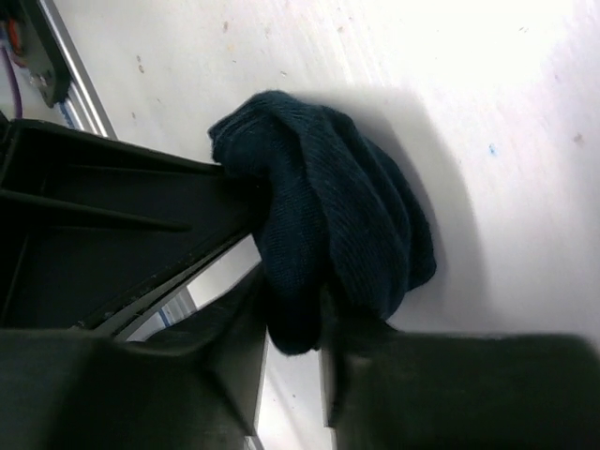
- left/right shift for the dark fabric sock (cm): 1.6 right
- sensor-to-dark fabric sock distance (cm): 9.9
